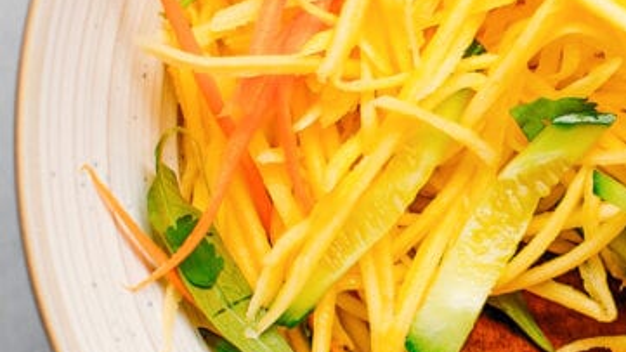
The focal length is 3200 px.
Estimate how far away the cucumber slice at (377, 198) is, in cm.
71.6
